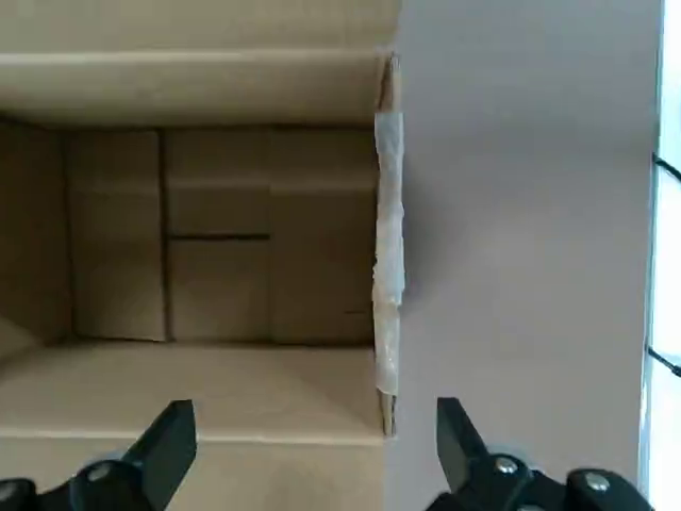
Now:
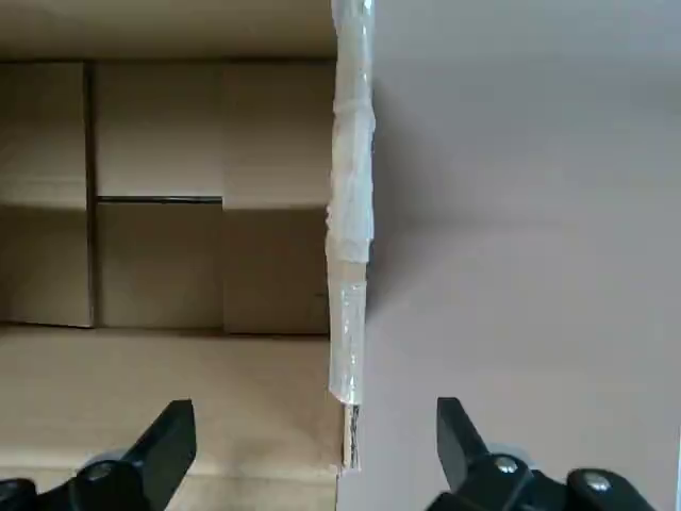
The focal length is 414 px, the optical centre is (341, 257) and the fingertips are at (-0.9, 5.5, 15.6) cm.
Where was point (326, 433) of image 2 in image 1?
[368, 412]
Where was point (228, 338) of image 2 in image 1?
[278, 347]
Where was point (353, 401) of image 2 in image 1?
[393, 393]
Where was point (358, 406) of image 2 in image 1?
[395, 396]
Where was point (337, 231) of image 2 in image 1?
[381, 284]
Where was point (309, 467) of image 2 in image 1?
[356, 437]
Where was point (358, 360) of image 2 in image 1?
[395, 365]
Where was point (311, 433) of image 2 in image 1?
[355, 413]
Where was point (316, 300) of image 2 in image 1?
[347, 316]
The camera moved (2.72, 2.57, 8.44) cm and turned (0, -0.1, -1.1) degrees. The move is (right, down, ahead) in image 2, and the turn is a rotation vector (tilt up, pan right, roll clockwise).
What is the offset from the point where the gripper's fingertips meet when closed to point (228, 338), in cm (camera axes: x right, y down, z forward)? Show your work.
Match in image 1: (278, 347)
Lens distortion: small
With the camera's turn undone = (278, 347) rotated by (0, 0.1, 1.1) degrees = (277, 346)
Parallax in x = 277 − 228 = 49 px
Pixels from centre = 277 − 341 = -64 px
Depth = (focal length × move right − pixels from centre × move ahead) ÷ parallax = (414 × 2.72 − (-64) × 8.44) ÷ 49 = (1126.08 − (-540.16)) ÷ 49 = 1666.24 ÷ 49 = 34.0 cm
Right of the camera = (x − centre x) × depth ÷ focal length = (228 − 341) × 34.0 ÷ 414 = -9.3 cm
Down from the camera = (y − centre y) × depth ÷ focal length = (338 − 257) × 34.0 ÷ 414 = 6.7 cm
From the fingertips = (right, down, depth) − fingertips = (-9.3, 6.7, 34.0) − (-0.9, 5.5, 15.6) = (-8.4, 1.2, 18.4) cm
Between the fingers? no
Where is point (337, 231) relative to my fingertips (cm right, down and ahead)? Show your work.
Match in image 1: (381, 284)
Lens distortion: small
With the camera's turn undone = (381, 284) rotated by (0, 0.1, 1.1) degrees = (381, 285)
Parallax in y = 285 − 231 = 54 px
Pixels from centre = 285 − 257 = 28 px
Depth = (focal length × move down − pixels from centre × move ahead) ÷ parallax = (414 × 2.57 − 28 × 8.44) ÷ 54 = (1063.98 − 236.32) ÷ 54 = 827.66 ÷ 54 = 15.3 cm
Right of the camera = (x − centre x) × depth ÷ focal length = (337 − 341) × 15.3 ÷ 414 = -0.1 cm
Down from the camera = (y − centre y) × depth ÷ focal length = (231 − 257) × 15.3 ÷ 414 = -1.0 cm
From the fingertips = (right, down, depth) − fingertips = (-0.1, -1.0, 15.3) − (-0.9, 5.5, 15.6) = (0.8, -6.5, -0.3) cm
Between the fingers? no
